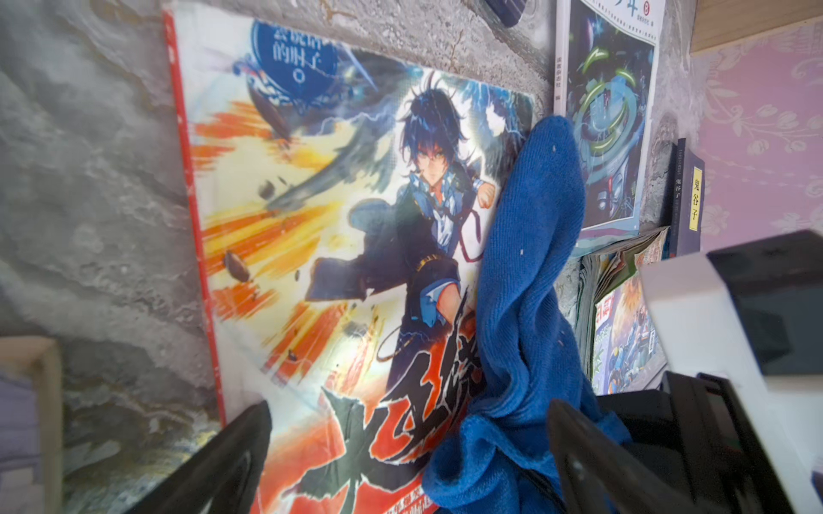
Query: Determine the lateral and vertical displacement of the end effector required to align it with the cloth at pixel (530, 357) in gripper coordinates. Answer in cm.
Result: right 6.2 centimeters, down 2.3 centimeters
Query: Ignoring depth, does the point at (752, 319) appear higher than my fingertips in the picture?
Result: yes
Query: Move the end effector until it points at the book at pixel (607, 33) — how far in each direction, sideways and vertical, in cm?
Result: right 16.2 centimeters, up 13.1 centimeters
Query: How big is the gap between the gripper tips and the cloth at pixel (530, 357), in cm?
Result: approx. 8.0 centimeters
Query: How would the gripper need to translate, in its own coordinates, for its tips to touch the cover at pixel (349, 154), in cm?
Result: left 2.1 centimeters, up 7.1 centimeters, forward 4.6 centimeters
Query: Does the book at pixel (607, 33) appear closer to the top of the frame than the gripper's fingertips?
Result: yes
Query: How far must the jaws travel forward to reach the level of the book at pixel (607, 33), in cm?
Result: approx. 22.2 centimeters
